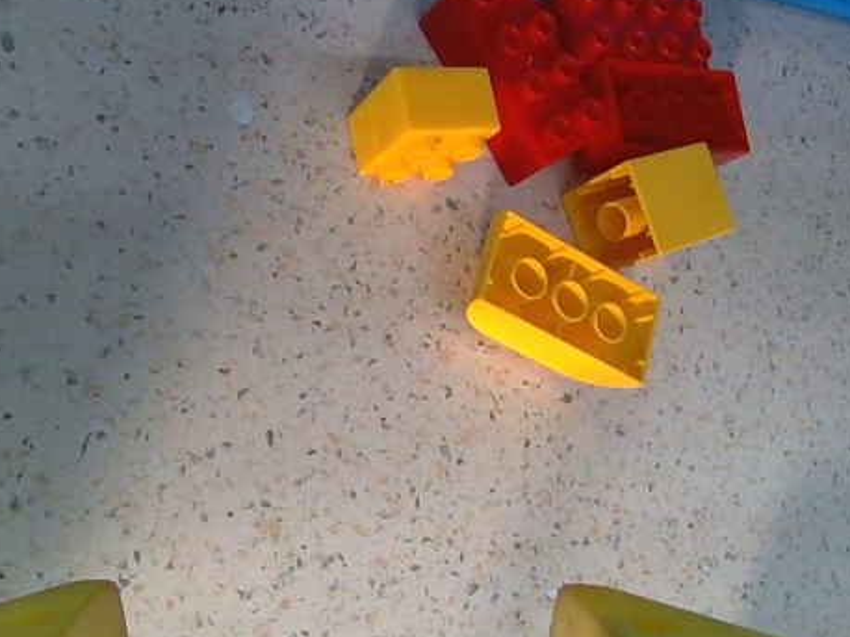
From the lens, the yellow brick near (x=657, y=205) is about 22.6 centimeters away.
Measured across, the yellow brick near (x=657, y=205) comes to 3.1 centimeters.
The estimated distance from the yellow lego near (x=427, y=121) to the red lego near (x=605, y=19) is 10.0 centimeters.
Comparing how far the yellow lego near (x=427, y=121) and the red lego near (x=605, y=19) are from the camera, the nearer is the yellow lego.
